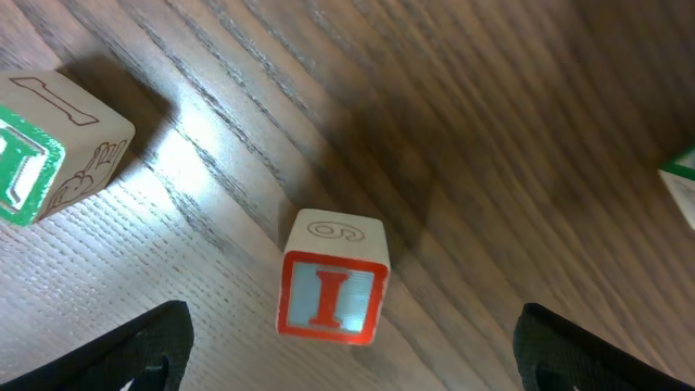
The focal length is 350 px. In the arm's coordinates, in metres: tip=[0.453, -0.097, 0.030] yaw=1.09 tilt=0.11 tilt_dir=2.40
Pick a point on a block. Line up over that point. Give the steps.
Block: at (66, 136)
Where the gripper would land: (346, 304)
Error right in the picture ≈ -0.071 m
Error up in the picture ≈ 0.048 m
Picture right, in the arm's axes = (cos(yaw), sin(yaw)) = (cos(1.09), sin(1.09)) = (0.462, 0.887)
Picture up, in the arm's axes = (-sin(yaw), cos(yaw)) = (-0.887, 0.462)
Move = error right × picture right + error up × picture up = -0.071 × (0.462, 0.887) + 0.048 × (-0.887, 0.462) = (-0.075, -0.041) m
Goal = tip + move = (0.453, -0.097) + (-0.075, -0.041) = (0.378, -0.138) m
Distance to move = √((-0.075)² + (-0.041)²) = 0.085 m
Already lined up (within 0.02 m)? 0.085 ≥ 0.02, so no
